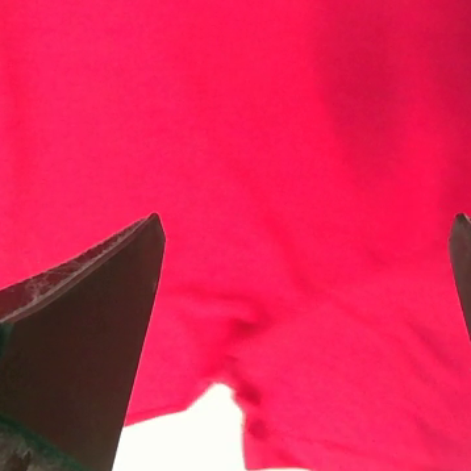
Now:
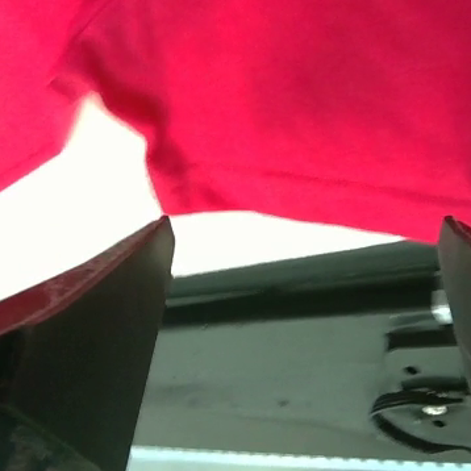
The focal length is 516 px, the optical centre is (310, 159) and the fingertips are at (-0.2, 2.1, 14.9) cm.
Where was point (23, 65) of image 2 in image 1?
[181, 354]
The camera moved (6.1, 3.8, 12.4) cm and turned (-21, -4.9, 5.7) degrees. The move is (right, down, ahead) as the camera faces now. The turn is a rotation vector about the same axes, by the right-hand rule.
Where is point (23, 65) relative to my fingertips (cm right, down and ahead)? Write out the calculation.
Match in image 1: (181, 354)
Lens distortion: small
Without the rotation = (181, 354) rotated by (21, 4.9, -5.7) degrees = (244, 164)
Shift in x = 244 − 23 = 221 px
Pixels from centre = 244 − 310 = -66 px
Depth = (focal length × move right − pixels from centre × move ahead) / shift = (516 × 6.1 − (-66) × 12.4) / 221 = (3147.6 − (-818.4)) / 221 = 3966 / 221 = 17.9 cm
Right of the camera ≈ -10.1 cm
Down from the camera ≈ -3.3 cm
From the fingertips = (right, down, depth) − fingertips = (-10.1, -3.3, 17.9) − (-0.2, 2.1, 14.9) = (-9.9, -5.4, 3.0) cm
Between the fingers? no
